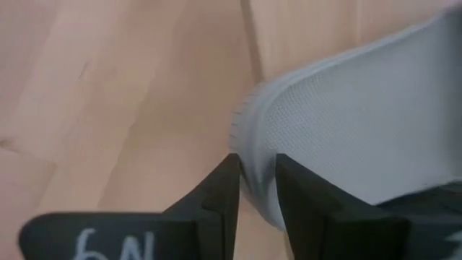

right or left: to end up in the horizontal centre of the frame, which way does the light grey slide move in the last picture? left
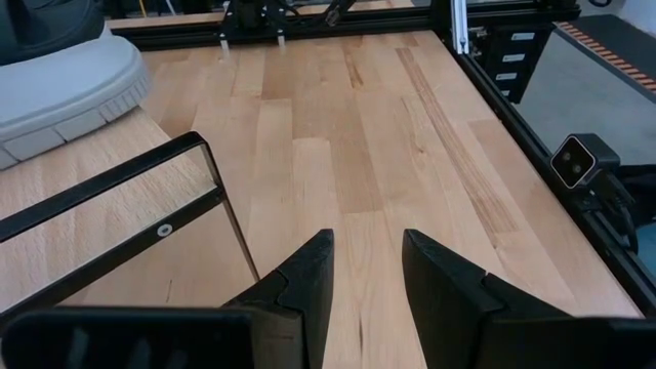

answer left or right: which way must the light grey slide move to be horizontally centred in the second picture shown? right
